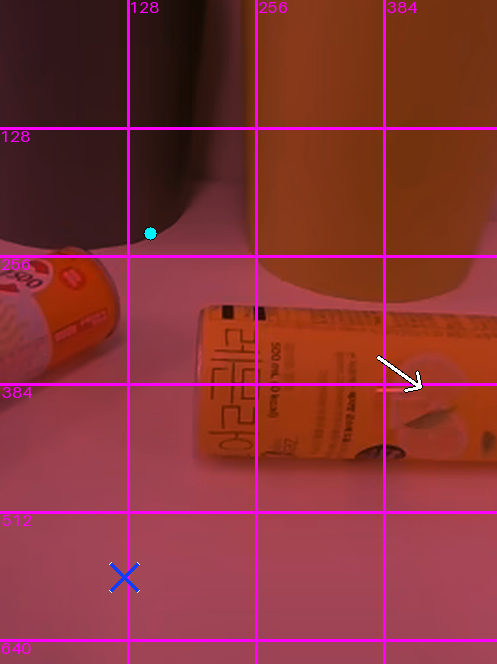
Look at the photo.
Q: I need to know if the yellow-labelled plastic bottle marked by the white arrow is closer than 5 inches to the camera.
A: Nope.
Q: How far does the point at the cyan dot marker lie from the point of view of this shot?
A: 20.3 inches.
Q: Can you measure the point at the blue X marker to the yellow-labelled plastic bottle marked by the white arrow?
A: 5.3 inches.
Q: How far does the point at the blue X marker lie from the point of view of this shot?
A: 10.5 inches.
